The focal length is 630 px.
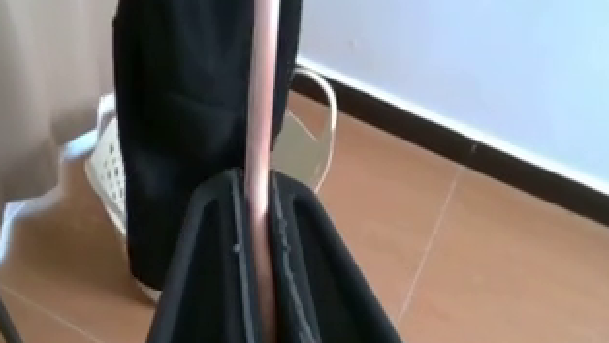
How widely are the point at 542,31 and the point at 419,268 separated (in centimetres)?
53.9

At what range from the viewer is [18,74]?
1.08 m

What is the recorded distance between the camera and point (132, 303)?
127.1cm

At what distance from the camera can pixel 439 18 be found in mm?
1415

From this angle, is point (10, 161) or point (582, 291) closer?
point (10, 161)

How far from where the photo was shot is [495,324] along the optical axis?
1.39 meters

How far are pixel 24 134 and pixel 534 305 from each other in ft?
3.69

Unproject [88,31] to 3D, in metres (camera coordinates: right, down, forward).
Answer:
(-0.452, -0.290, 1.288)

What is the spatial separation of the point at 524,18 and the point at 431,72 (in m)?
0.23

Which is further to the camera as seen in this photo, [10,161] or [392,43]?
[392,43]

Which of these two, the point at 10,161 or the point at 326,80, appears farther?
the point at 326,80

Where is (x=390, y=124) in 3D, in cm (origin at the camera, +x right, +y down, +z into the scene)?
(20.2, -11.2, 164.4)

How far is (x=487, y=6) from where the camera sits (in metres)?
1.36

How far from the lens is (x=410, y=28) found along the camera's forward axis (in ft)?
4.77

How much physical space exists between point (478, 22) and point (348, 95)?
366mm

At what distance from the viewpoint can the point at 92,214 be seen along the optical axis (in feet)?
4.56

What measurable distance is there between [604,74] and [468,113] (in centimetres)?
28.3

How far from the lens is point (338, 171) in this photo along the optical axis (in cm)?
159.2

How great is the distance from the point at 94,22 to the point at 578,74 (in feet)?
3.24

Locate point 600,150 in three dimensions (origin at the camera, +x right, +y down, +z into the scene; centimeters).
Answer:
(62.0, -4.1, 147.7)

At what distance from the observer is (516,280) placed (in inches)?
57.88
